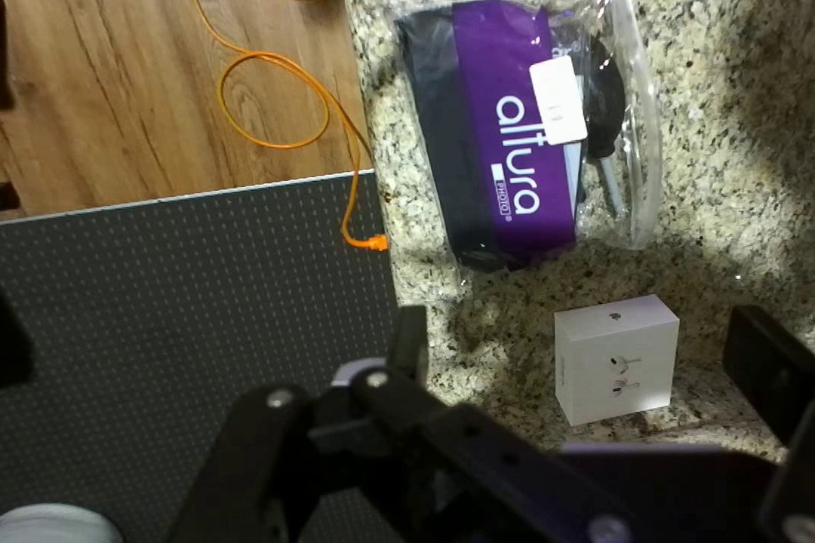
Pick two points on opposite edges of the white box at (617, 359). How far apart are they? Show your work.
Actual size ≈ 10.9 cm
Edges: (607, 304), (628, 413)
Size in the image = √((628 − 607)² + (413 − 304)²) = 111 px
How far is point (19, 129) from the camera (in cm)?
109.2
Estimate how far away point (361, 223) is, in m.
1.325
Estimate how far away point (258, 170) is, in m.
1.229
